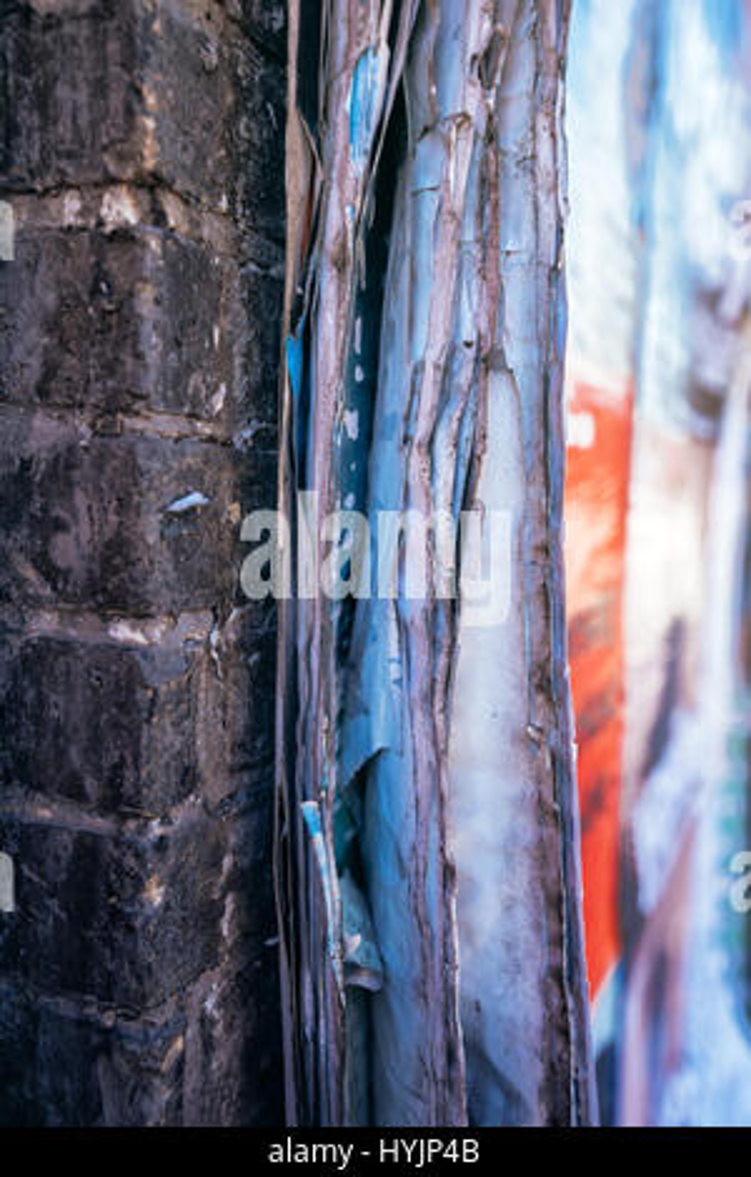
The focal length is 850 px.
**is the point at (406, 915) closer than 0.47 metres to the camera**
Yes.

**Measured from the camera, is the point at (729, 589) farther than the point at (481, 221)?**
Yes.

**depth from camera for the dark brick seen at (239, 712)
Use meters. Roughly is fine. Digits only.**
0.30

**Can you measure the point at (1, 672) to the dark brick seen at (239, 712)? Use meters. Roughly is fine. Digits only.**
0.08

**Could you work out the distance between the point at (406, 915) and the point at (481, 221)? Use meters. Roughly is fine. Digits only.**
0.23

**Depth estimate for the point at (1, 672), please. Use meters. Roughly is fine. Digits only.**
0.28

